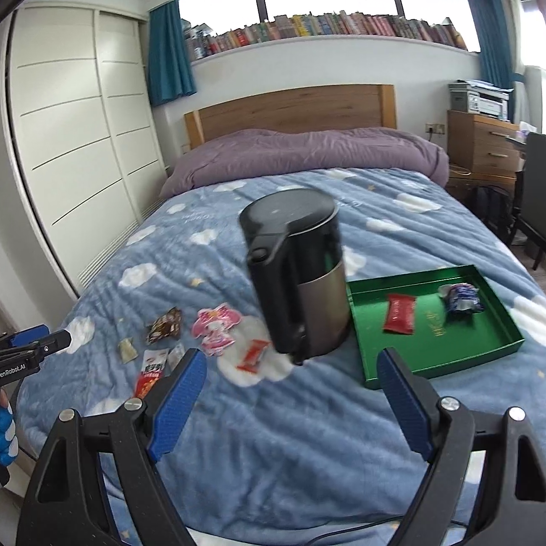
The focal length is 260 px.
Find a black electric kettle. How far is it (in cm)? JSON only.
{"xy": [299, 277], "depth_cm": 31.8}
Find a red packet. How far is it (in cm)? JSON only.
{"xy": [401, 319], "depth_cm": 42.3}
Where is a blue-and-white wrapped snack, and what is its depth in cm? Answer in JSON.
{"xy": [461, 297], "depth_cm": 39.1}
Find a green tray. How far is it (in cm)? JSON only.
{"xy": [505, 349], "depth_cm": 30.4}
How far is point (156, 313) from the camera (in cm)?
53.8
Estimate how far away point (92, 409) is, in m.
0.346
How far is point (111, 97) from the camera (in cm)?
101.8
